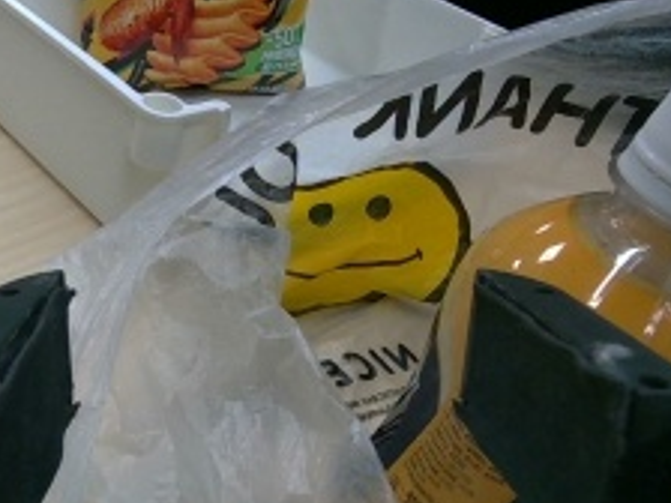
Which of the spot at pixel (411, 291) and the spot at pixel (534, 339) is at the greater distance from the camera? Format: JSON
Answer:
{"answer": "spot at pixel (411, 291)"}
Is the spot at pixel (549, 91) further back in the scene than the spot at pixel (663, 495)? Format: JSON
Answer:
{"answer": true}
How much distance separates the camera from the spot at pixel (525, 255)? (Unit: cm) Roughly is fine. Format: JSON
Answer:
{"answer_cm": 14}
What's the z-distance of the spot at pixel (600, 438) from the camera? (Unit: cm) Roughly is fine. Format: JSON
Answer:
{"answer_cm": 8}
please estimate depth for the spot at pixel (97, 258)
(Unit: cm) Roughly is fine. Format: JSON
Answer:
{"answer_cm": 15}
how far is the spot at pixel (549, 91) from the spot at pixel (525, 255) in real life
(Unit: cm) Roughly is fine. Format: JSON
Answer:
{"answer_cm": 16}
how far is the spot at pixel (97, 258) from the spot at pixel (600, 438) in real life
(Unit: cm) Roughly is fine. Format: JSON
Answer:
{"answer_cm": 12}
